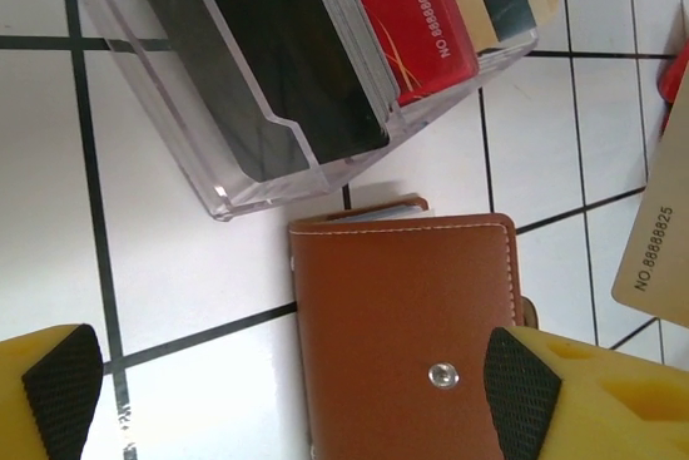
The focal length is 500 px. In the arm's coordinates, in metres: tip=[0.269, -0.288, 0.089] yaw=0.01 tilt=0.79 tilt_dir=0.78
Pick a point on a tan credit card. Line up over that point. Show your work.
Tan credit card: pixel (652, 283)
Going straight down, the gripper lands at: (145, 286)
Gap right in the image ≈ 0.109 m
Gap up in the image ≈ 0.004 m
Image right, in the arm's axes = (cos(yaw), sin(yaw)) = (cos(0.01), sin(0.01)) = (1.000, 0.010)
Image up, in the arm's axes = (-sin(yaw), cos(yaw)) = (-0.010, 1.000)
Move = gap right · image right + gap up · image up = 0.109 · (1.000, 0.010) + 0.004 · (-0.010, 1.000) = (0.109, 0.005) m
New position = tip + move = (0.269, -0.288) + (0.109, 0.005) = (0.378, -0.283) m
Length of the move = √(0.109² + 0.005²) = 0.109 m
Lined up to begin with (within 0.02 m)? 0.109 ≥ 0.02, so no
